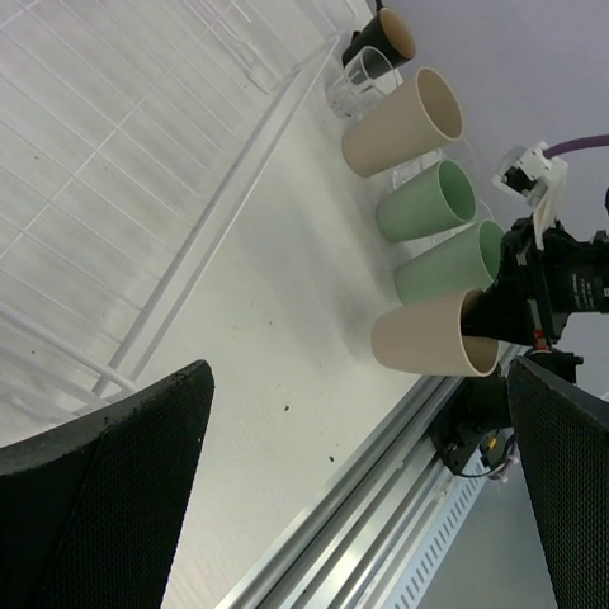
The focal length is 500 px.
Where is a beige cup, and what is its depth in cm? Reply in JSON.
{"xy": [420, 119], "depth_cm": 52.1}
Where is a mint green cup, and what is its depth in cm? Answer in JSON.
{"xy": [434, 202], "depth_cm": 54.9}
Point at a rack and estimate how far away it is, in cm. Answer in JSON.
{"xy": [116, 126], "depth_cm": 40.0}
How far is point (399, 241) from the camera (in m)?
0.622
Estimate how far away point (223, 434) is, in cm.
40.0
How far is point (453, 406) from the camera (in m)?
0.623
